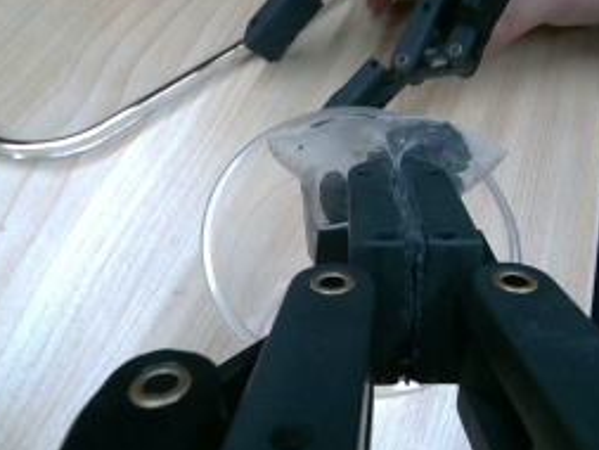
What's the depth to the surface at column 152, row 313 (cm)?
19.8 centimeters

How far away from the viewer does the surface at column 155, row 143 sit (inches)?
9.3 inches

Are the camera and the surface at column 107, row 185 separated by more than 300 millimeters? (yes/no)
no

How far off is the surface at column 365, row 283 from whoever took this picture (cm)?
7.8 centimeters

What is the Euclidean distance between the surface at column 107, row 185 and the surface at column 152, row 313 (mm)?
61 millimeters

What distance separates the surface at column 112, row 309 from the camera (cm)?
19.8 centimeters

